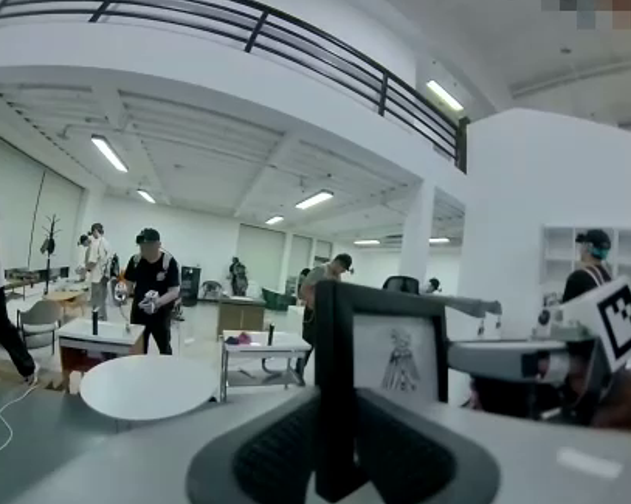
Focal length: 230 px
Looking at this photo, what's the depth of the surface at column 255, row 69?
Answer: 170 cm.
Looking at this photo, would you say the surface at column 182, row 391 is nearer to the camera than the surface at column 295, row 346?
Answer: Yes.
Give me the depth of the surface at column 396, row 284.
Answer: 188 cm.
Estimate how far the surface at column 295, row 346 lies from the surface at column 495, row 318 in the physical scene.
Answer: 199 cm.
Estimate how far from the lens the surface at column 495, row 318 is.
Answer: 191 cm.
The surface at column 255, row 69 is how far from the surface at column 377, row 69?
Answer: 165 cm.
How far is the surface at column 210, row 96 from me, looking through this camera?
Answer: 165 cm.
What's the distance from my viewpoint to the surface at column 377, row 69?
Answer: 247 cm.
